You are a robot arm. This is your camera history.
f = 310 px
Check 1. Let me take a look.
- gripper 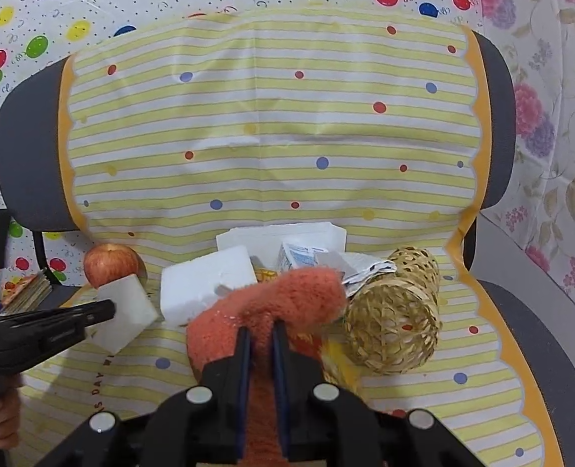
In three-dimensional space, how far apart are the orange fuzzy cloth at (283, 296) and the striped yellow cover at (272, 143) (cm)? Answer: 24.2 centimeters.
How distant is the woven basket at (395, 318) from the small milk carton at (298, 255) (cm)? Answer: 16.6 centimeters.
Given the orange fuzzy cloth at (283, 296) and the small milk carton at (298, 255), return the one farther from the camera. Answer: The small milk carton.
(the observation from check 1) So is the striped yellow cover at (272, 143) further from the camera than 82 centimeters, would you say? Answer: No.
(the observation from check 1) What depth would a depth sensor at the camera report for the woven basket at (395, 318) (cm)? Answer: 23.7 centimeters.
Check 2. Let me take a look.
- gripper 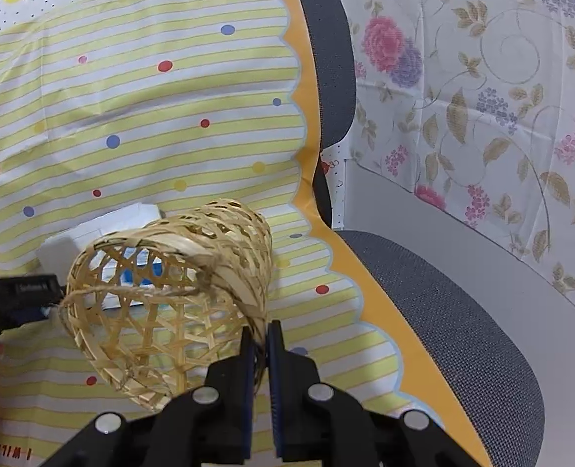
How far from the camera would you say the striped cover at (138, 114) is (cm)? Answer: 27.8 centimeters.
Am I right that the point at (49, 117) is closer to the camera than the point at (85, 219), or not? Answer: Yes.
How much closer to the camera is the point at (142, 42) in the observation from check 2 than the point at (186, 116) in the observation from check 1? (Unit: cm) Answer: 6.4 centimeters.
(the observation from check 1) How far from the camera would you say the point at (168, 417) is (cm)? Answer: 6.3 centimeters.
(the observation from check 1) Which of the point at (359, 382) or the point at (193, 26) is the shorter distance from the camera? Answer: The point at (359, 382).
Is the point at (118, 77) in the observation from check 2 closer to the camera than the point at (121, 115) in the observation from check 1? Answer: Yes.
